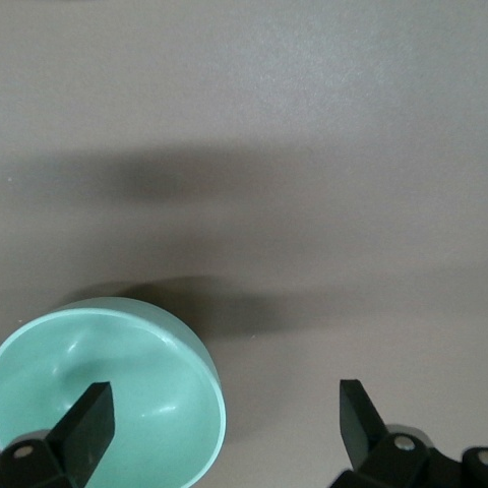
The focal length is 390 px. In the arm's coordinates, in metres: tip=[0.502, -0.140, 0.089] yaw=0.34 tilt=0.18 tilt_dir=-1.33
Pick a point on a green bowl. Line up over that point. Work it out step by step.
Green bowl: pixel (128, 376)
Where the gripper would land: (236, 299)
Gap right in the image: about -0.073 m
Gap up in the image: about -0.054 m
Image right, in the arm's axes = (cos(yaw), sin(yaw)) = (cos(0.34), sin(0.34)) = (0.943, 0.333)
Image up, in the arm's axes = (-sin(yaw), cos(yaw)) = (-0.333, 0.943)
Move = gap right * image right + gap up * image up = -0.073 * (0.943, 0.333) + (-0.054) * (-0.333, 0.943) = (-0.051, -0.075) m
New position = tip + move = (0.502, -0.140) + (-0.051, -0.075) = (0.451, -0.215) m
Distance to move = sqrt((-0.051)^2 + (-0.075)^2) = 0.091 m
Lined up to begin with (within 0.02 m)? 0.091 >= 0.02, so no
